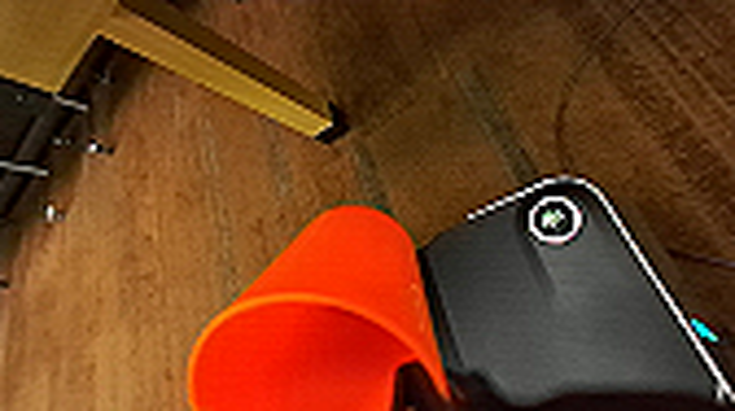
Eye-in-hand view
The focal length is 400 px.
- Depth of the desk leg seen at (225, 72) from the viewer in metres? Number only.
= 0.762
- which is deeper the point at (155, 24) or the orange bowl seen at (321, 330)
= point at (155, 24)
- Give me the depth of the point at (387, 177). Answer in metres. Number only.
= 0.971
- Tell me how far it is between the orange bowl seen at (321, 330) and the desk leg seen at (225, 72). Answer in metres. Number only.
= 0.715
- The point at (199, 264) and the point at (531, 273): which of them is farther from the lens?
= point at (199, 264)
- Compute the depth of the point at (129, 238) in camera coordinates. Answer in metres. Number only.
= 1.845
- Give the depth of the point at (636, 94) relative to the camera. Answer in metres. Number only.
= 0.674
